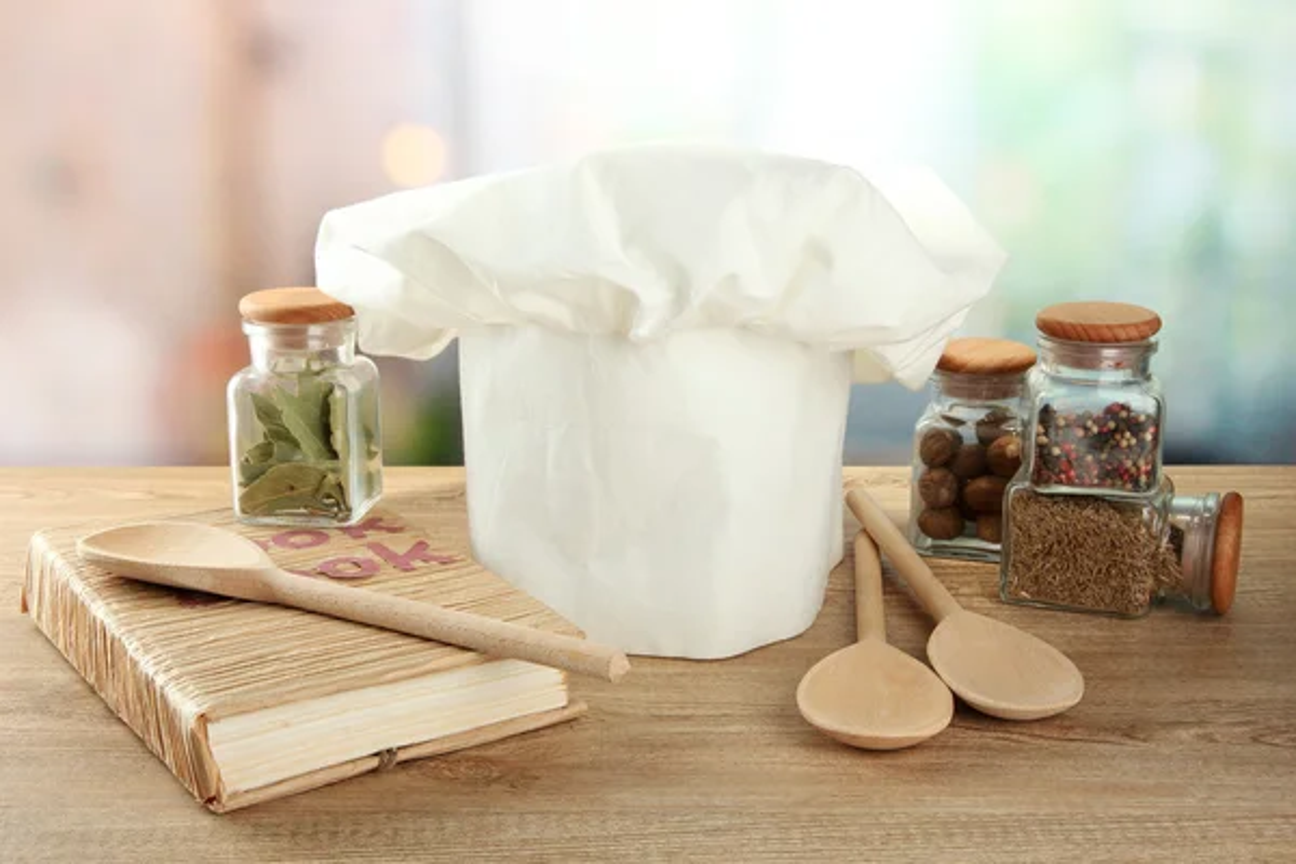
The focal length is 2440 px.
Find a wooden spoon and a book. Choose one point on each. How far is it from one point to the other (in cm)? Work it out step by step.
Wooden spoon: pixel (338, 601), depth ≈ 99.2 cm
Book: pixel (294, 659), depth ≈ 95.5 cm
Offset across the image ≈ 2.4 cm
Depth offset = 99.2 − 95.5 = 3.7 cm
Distance = √(offset across the image² + depth offset²) = √(2.4² + 3.7²) = 4.4 cm
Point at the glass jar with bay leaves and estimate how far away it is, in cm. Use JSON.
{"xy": [303, 413], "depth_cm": 114.6}
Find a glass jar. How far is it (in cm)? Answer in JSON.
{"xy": [1119, 549], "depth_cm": 109.7}
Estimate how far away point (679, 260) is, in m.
0.964
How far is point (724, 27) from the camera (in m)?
1.392
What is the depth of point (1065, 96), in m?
1.419
